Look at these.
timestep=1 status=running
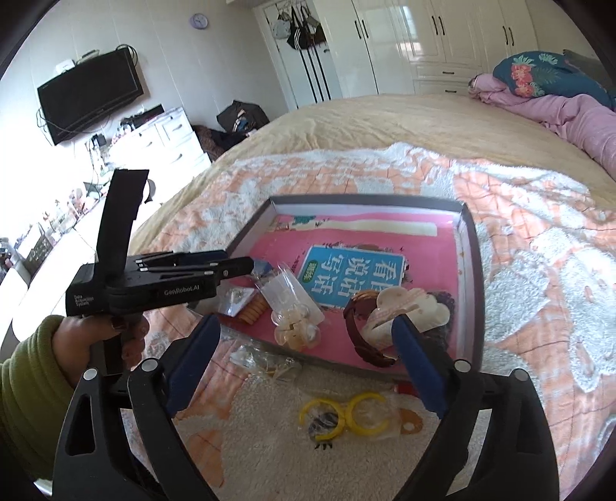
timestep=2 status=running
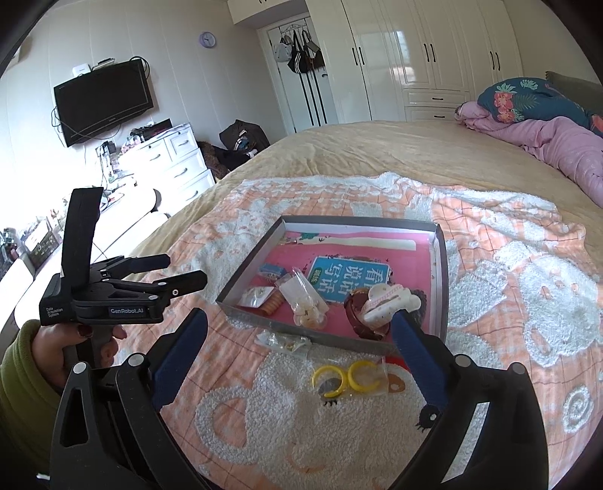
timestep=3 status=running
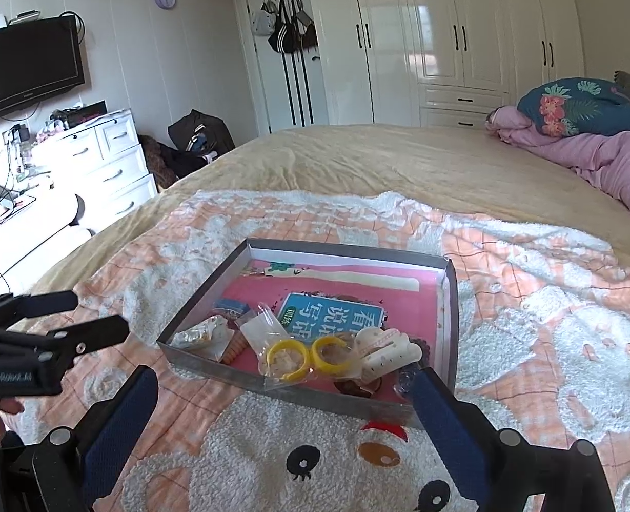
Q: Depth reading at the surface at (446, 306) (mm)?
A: About 357 mm
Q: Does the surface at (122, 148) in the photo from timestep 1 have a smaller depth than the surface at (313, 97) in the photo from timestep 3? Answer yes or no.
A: Yes
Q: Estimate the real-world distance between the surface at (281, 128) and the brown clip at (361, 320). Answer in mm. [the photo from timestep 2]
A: About 3500 mm
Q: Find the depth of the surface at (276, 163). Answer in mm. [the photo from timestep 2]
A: About 954 mm
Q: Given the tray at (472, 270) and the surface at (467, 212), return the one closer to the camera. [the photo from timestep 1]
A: The tray at (472, 270)
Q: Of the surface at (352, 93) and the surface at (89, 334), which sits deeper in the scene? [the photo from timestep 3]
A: The surface at (352, 93)
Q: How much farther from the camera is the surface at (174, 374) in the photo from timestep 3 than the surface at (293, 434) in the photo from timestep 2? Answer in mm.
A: 130 mm
